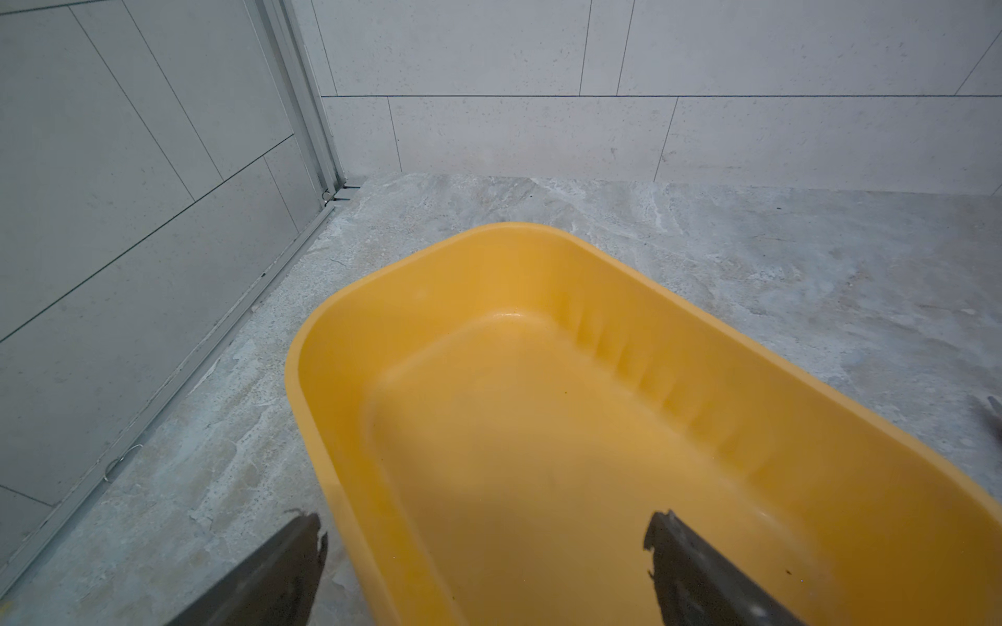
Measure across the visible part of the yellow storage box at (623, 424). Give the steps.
True span ≈ 20.7 cm
Opposite edges: (297, 424), (889, 424)
Span in pixels = 889 − 297 = 592 px
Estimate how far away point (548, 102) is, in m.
0.370
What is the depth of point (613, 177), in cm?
39.8
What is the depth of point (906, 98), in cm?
31.6
